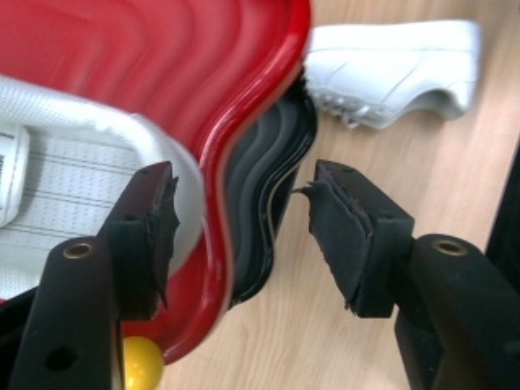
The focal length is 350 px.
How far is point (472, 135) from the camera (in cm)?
45.2
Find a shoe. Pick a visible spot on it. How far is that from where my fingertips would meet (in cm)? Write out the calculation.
Where the fingertips would meet: at (250, 201), depth ~ 11.2 cm
Shoe: at (385, 70), depth ~ 40.8 cm
Ahead = object depth - fingertip depth = 40.8 - 11.2 = 29.6 cm
Right of the fingertips ~ 18.4 cm
Down from the fingertips ~ -14.7 cm
Total distance = sqrt(ahead**2 + right**2 + down**2) = sqrt(29.6**2 + 18.4**2 + (-14.7)**2) = 37.8 cm
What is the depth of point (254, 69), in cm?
21.8
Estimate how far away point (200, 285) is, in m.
0.211
